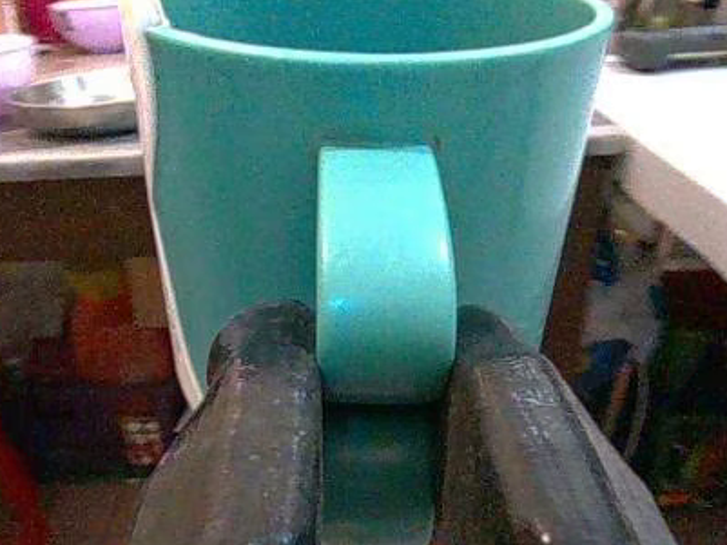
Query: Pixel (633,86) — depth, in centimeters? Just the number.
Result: 69.7
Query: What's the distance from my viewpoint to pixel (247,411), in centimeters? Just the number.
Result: 6.7
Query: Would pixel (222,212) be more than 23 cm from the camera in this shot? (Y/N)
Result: N
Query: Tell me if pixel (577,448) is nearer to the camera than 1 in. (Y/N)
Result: N
